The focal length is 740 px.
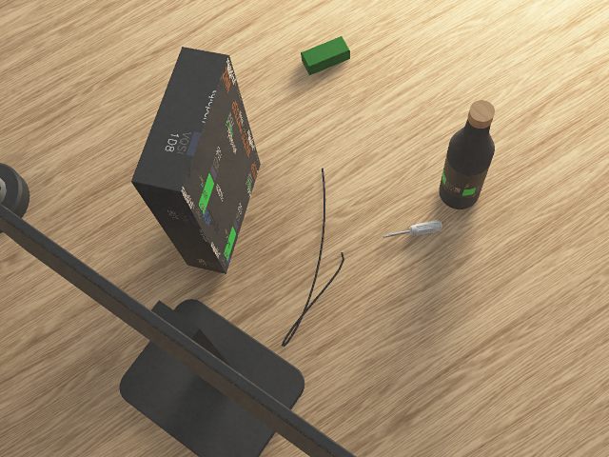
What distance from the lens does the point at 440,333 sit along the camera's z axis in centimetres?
102.5

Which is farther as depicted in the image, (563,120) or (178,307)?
(563,120)

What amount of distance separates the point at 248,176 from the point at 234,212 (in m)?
0.067

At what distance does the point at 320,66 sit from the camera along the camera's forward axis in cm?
118.5

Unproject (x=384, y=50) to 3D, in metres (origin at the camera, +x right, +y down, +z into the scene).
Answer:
(0.131, -0.290, 1.205)

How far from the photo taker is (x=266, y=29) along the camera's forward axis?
1.238 metres

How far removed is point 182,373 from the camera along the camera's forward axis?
102.1 cm

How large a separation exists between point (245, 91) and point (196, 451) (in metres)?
0.563

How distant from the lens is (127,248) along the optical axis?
1.108m

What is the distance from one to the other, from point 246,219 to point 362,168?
0.192m

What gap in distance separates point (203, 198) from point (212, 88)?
0.133 meters

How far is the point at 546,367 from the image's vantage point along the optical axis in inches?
39.26

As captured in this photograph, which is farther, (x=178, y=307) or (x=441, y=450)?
(x=178, y=307)

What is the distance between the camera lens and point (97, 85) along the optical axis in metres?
1.222

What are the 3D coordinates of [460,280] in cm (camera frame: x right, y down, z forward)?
(22.2, 7.4, 105.1)

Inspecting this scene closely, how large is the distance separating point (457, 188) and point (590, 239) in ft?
0.698

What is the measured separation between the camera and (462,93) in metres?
1.164

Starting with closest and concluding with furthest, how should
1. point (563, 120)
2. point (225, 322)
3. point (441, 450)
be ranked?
point (441, 450)
point (225, 322)
point (563, 120)

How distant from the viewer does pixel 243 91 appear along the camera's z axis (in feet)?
3.923

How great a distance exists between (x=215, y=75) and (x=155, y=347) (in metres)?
0.400

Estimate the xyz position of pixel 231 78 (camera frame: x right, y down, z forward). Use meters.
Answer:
(-0.089, -0.184, 0.906)

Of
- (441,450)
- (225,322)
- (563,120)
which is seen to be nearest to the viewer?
(441,450)
